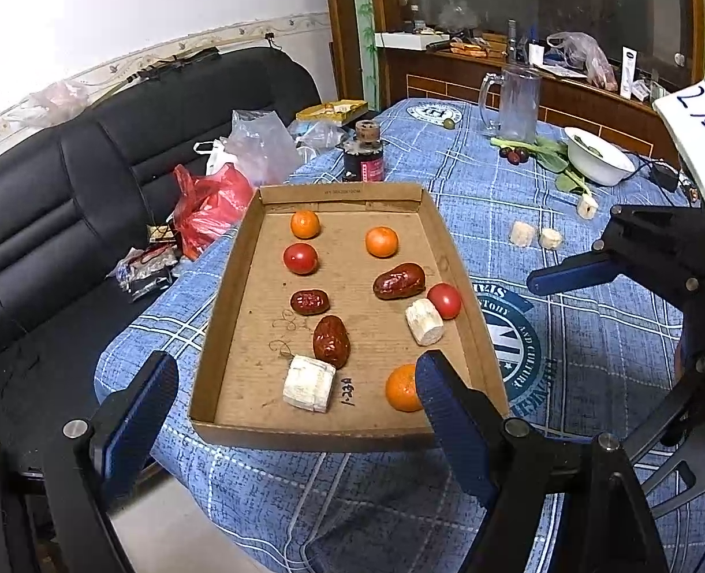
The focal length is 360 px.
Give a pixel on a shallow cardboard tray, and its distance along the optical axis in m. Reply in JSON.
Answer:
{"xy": [452, 256], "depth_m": 0.329}

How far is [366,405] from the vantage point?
24.7 cm

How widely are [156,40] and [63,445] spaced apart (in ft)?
4.774

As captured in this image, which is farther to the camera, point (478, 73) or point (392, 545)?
point (478, 73)

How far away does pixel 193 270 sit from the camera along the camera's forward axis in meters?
0.356

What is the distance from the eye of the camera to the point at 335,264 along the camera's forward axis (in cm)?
35.6

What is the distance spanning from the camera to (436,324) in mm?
271

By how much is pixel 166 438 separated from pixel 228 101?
1192 millimetres

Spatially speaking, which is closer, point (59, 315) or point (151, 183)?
point (59, 315)

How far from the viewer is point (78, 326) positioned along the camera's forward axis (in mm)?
739

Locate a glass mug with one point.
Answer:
[519, 103]

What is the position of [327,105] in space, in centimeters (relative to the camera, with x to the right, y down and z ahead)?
(-8.5, -75.0, 134.7)

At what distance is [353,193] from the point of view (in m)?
0.418

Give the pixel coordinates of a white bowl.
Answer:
[600, 160]

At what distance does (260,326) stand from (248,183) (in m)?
0.657

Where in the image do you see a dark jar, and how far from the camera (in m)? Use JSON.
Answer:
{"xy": [364, 160], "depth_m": 0.462}

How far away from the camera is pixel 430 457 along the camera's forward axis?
0.219 m

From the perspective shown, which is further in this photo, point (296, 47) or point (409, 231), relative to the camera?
point (296, 47)

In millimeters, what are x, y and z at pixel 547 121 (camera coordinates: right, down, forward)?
(664, -514, 952)

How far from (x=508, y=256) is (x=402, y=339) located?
17.6 cm

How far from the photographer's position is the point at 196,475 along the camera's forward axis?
0.216m

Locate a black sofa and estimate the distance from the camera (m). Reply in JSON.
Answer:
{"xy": [43, 204], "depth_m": 0.702}
